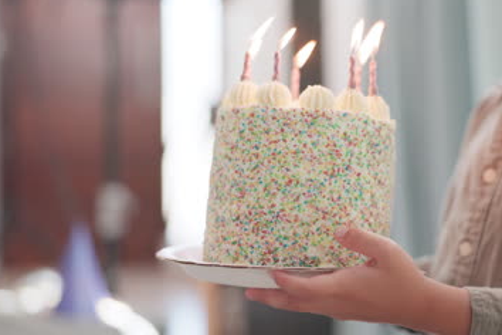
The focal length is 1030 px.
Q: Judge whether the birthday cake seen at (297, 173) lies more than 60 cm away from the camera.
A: yes
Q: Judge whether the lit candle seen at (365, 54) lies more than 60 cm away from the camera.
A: yes
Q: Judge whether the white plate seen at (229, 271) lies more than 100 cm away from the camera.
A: no
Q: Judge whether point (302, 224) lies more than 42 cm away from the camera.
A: yes
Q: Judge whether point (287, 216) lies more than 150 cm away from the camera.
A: no
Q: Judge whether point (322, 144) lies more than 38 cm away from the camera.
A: yes
